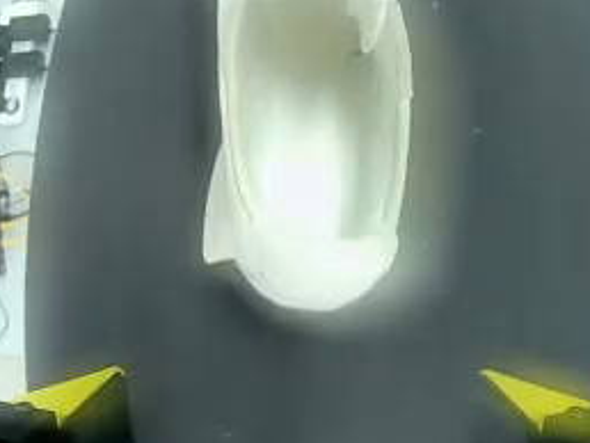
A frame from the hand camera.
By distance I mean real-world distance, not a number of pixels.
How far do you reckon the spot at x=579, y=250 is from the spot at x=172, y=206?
27.0 cm

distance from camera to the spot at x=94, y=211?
25.5 cm

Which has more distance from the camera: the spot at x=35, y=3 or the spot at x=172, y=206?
the spot at x=35, y=3

